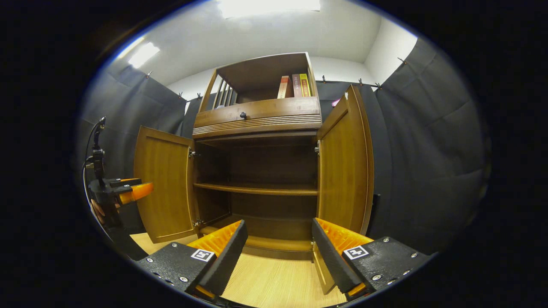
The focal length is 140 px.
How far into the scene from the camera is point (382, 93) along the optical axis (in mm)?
845

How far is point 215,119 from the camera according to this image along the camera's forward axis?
1.873 feet

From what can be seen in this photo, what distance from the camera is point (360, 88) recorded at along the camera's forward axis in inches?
37.33

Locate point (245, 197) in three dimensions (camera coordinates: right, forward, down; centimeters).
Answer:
(-19.5, 87.0, 31.0)

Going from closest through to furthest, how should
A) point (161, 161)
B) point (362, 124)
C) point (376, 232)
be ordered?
1. point (362, 124)
2. point (161, 161)
3. point (376, 232)

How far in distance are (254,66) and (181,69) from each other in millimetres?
2294

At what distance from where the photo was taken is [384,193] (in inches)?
30.11

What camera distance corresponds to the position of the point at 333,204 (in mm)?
278

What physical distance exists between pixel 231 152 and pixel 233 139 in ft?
1.243

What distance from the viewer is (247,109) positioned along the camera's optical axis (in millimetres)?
544

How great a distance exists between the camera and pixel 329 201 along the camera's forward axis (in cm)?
31.5

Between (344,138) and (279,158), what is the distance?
2.046 ft

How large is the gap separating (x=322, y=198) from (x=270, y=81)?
0.945 meters

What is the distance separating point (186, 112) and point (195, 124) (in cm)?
102.4

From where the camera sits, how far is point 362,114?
15.4 cm

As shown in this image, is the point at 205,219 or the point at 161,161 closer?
the point at 161,161

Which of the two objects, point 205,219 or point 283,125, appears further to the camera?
point 205,219

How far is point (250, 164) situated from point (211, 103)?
2.894 feet

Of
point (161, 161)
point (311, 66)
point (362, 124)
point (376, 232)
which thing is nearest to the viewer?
point (362, 124)

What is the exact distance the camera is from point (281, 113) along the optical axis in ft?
1.644

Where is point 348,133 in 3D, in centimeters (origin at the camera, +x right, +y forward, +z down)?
(12.5, 20.5, -4.6)

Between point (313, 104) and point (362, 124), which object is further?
point (313, 104)

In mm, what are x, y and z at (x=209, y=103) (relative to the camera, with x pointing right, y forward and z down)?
(-665, 1189, -627)
